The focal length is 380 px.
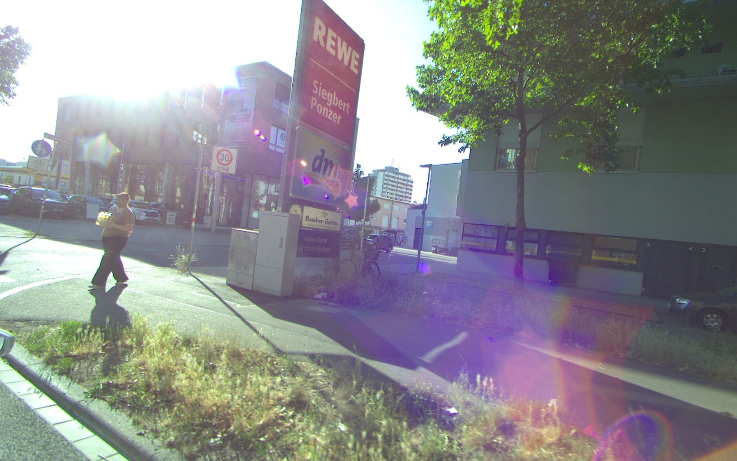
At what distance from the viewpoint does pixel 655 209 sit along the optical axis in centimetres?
1594

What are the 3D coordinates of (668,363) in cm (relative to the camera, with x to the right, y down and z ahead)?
(409, 161, 519)

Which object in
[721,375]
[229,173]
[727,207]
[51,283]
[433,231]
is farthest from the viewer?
[433,231]

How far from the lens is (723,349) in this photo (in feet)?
21.1

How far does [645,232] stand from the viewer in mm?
16059

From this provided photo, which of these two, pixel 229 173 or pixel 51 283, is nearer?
pixel 51 283

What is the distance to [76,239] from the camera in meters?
14.1

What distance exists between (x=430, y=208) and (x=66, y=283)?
162 ft

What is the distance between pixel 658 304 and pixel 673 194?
4.55 m

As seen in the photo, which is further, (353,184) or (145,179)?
(145,179)

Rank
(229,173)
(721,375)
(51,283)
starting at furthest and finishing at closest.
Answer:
(229,173) → (51,283) → (721,375)

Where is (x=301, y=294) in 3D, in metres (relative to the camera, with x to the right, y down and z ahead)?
(-1.36, 1.03, 7.52)

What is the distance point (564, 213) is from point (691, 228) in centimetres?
465

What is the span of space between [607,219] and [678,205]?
255 centimetres

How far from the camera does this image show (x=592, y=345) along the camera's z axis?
5.64m

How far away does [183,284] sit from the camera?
7.46m

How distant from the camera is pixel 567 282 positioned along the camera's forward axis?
16669 millimetres

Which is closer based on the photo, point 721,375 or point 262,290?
point 721,375

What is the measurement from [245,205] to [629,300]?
100 ft

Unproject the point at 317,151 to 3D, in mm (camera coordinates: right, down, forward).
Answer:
(-1182, -1930, 8544)

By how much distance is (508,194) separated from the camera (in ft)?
62.7

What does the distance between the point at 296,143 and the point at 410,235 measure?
49058 millimetres

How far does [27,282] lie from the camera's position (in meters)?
6.50
